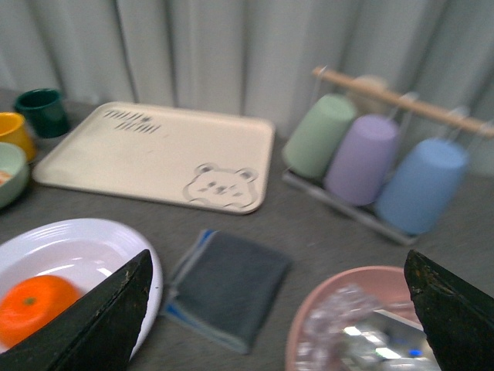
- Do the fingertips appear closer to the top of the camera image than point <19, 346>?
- Yes.
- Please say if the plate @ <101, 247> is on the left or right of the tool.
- Left.
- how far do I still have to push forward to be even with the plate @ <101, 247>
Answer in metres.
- ~0.220 m.
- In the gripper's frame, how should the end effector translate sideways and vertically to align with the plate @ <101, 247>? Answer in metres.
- 0.193 m to the left, 0.187 m down.
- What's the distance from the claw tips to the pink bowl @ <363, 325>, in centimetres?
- ~22.0 cm.
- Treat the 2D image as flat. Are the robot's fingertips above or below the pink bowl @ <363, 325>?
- Above.
